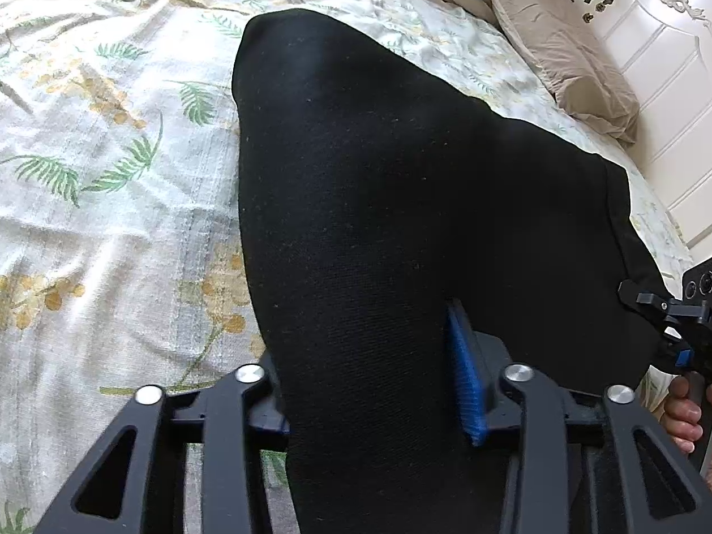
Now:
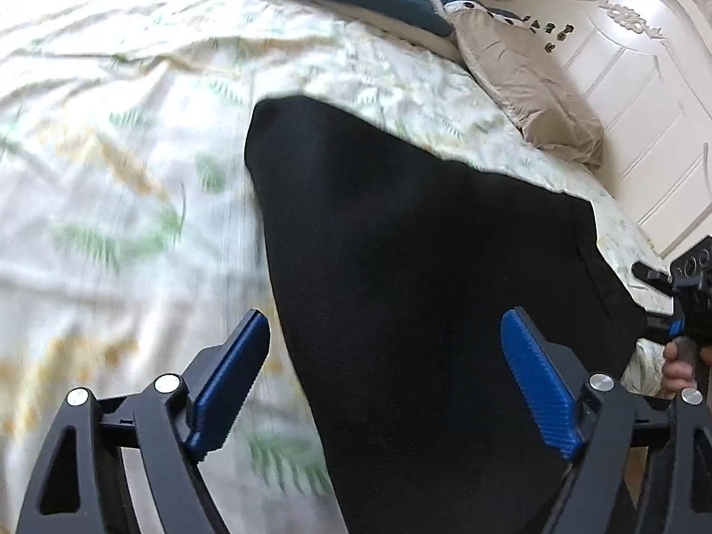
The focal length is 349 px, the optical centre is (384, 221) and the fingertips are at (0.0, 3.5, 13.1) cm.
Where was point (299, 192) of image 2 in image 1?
[284, 109]
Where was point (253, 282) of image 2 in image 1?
[224, 221]
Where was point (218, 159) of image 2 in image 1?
[207, 90]
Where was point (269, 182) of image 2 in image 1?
[250, 102]
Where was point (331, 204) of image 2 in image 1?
[321, 123]
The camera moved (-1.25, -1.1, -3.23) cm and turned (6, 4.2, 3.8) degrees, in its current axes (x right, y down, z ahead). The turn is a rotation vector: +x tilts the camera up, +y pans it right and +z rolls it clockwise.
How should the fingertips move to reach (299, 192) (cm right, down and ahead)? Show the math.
In image 1: (284, 109)
Lens distortion: small
Corrected for the turn = (284, 109) rotated by (-6, -4.2, -3.8) degrees = (253, 154)
Shift in x = 253 − 299 = -46 px
Pixels from centre = 253 − 384 = -131 px
Depth = (focal length × move right − pixels from centre × move ahead) ÷ shift = (349 × (-1.25) − (-131) × (-3.23)) ÷ (-46) = (-436.25 − 423.13) ÷ (-46) = -859.38 ÷ (-46) = 18.7 cm
Right of the camera ≈ -4.7 cm
Down from the camera ≈ -1.6 cm
From the fingertips = (right, down, depth) − fingertips = (-4.7, -1.6, 18.7) − (0.0, 3.5, 13.1) = (-4.7, -5.1, 5.6) cm
Is that point where the fingertips would close? no
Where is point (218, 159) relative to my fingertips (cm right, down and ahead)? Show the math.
In image 1: (207, 90)
Lens distortion: too large to triangulate
Depth ≈ 20.5 cm
Right of the camera ≈ -10.7 cm
Down from the camera ≈ -4.0 cm
From the fingertips = (right, down, depth) − fingertips = (-10.7, -4.0, 20.5) − (0.0, 3.5, 13.1) = (-10.7, -7.5, 7.4) cm
Is that point where the fingertips would close? no
